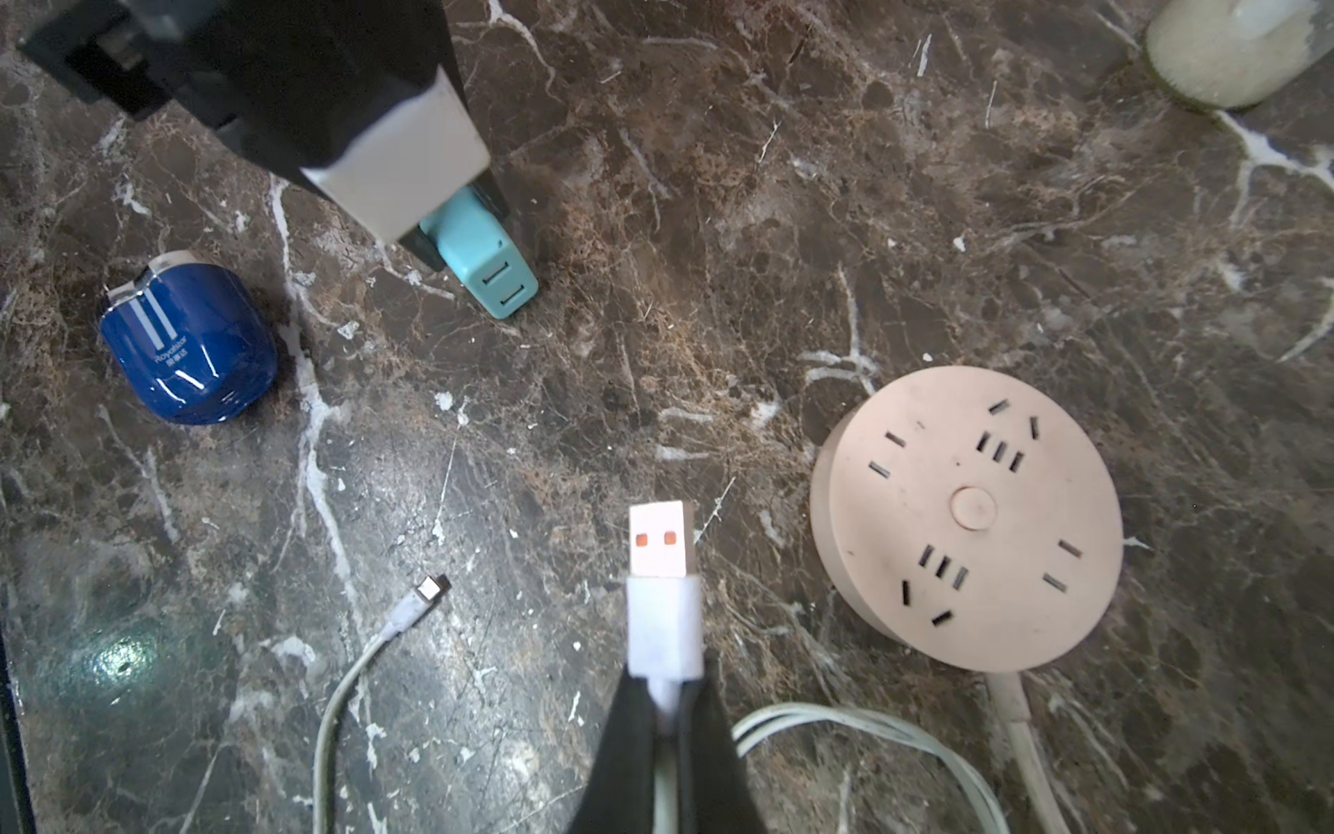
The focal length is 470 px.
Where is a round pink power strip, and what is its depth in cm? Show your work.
Location: (966, 511)
Opposite edges: (907, 643), (1033, 388)
Size in the image = sqrt((1033 - 907)^2 + (643 - 388)^2) = 284 px
True size: about 10.0 cm
Depth = focal length * true size / size in the image = 470 * 10.0 / 284 = 16.5 cm
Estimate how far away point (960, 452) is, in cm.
17.1
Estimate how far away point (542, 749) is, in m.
0.184
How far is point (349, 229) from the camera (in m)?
0.243
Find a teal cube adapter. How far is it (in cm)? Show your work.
Location: (470, 238)
Opposite edges: (455, 274), (507, 235)
Size in the image = sqrt((507 - 455)^2 + (274 - 235)^2) = 65 px
True size: about 2.5 cm
Depth = focal length * true size / size in the image = 470 * 2.5 / 65 = 18.1 cm
